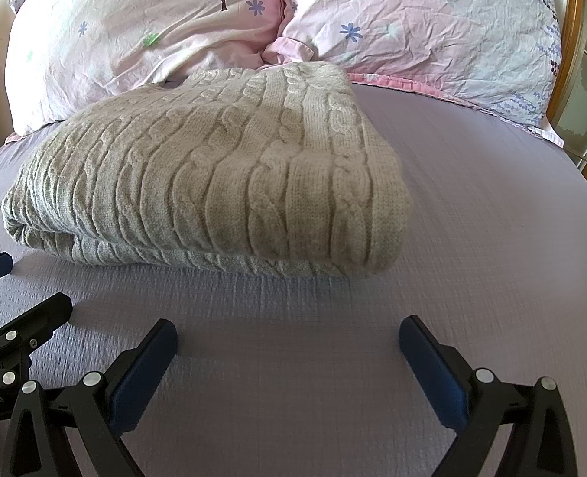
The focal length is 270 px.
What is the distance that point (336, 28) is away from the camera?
0.23 metres

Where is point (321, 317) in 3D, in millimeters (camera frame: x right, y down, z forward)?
(13, 36, 117)

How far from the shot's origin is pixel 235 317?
0.12m

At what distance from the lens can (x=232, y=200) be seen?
0.257ft

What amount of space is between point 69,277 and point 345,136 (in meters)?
0.18

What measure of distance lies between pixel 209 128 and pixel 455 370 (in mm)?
129

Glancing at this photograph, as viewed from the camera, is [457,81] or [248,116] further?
[457,81]

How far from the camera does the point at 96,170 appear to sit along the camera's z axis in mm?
84

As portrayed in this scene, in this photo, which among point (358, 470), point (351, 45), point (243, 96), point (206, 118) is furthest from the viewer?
point (351, 45)

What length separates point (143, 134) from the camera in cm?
9.4

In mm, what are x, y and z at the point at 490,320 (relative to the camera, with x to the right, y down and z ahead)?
(109, 44, 112)

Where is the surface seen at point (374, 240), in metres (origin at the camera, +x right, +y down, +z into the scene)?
(0.023, 0.000, 0.074)

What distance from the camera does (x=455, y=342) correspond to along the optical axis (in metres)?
0.11

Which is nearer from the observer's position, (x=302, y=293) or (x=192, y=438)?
(x=192, y=438)

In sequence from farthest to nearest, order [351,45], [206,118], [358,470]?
[351,45], [206,118], [358,470]

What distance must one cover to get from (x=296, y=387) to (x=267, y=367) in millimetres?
15

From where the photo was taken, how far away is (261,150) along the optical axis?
3.68 inches

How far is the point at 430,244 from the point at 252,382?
121mm

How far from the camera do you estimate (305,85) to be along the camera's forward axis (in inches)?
5.99

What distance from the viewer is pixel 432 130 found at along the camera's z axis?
22.5cm

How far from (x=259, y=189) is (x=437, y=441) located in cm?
12.7

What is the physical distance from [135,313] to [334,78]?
18.4 cm
